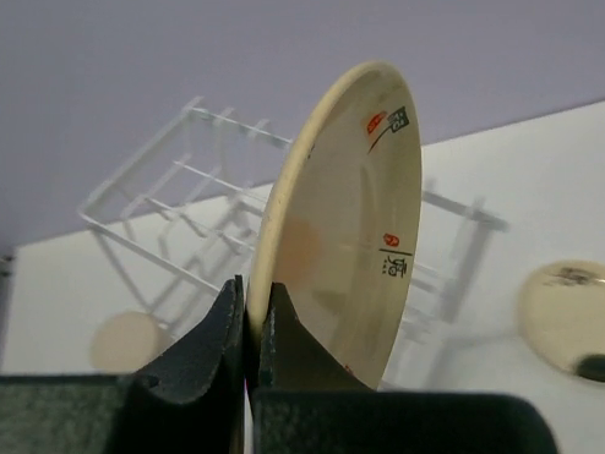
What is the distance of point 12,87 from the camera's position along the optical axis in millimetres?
514

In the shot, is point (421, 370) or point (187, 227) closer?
point (421, 370)

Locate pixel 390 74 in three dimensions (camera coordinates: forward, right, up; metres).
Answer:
(0.180, 0.032, 0.057)

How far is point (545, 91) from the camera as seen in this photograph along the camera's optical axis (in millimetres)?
738

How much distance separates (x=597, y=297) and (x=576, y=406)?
0.462 feet

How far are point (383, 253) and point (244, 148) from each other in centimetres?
46.6

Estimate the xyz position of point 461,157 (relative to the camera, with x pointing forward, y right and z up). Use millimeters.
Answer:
(738, 239, 105)

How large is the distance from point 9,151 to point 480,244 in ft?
2.002

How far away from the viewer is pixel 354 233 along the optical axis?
0.223 meters

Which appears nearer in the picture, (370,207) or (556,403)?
(370,207)

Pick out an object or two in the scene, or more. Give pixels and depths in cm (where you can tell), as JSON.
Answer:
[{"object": "rack", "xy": [152, 170]}, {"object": "plate", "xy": [360, 219], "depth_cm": 22.4}]

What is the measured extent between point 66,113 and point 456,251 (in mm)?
514

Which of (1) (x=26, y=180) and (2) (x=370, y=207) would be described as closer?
(2) (x=370, y=207)

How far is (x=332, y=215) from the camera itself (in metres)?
0.202

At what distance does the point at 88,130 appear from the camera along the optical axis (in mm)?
582

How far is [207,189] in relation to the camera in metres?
0.730

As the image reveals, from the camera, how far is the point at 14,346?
1.950 feet

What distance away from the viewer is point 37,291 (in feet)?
2.115
